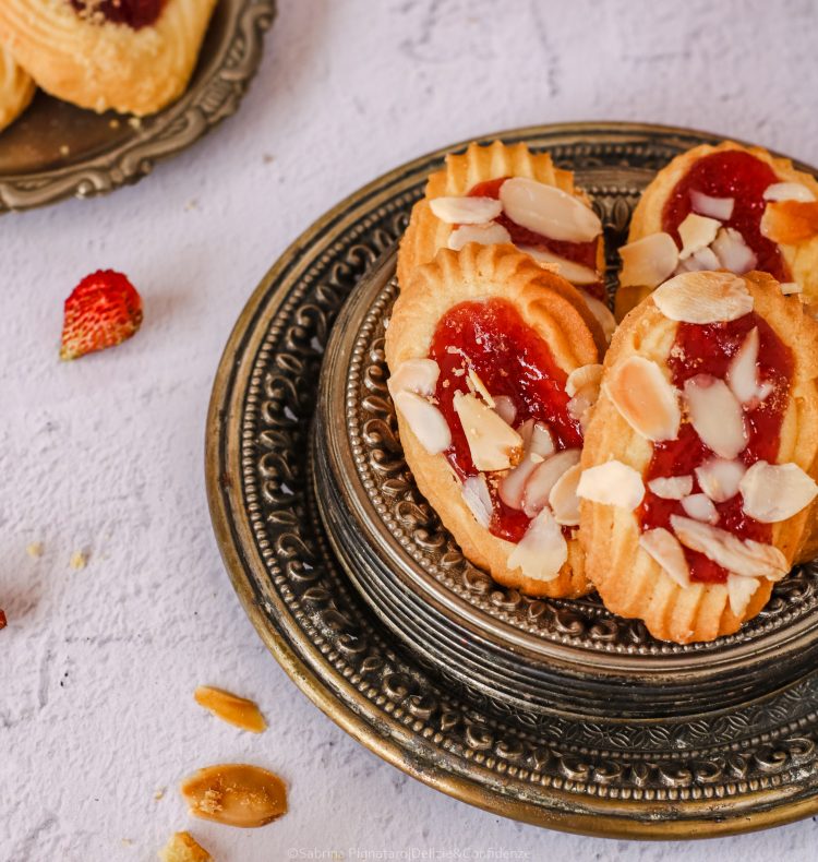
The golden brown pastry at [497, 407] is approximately 36 mm in width.
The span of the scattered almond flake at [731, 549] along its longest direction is 21 mm.
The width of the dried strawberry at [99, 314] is 16 mm.
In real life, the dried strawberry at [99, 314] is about 23 mm long.
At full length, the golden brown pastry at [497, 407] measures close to 64 mm.
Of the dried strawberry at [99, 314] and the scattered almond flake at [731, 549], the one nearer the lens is the scattered almond flake.
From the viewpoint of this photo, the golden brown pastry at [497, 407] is 288 mm away.
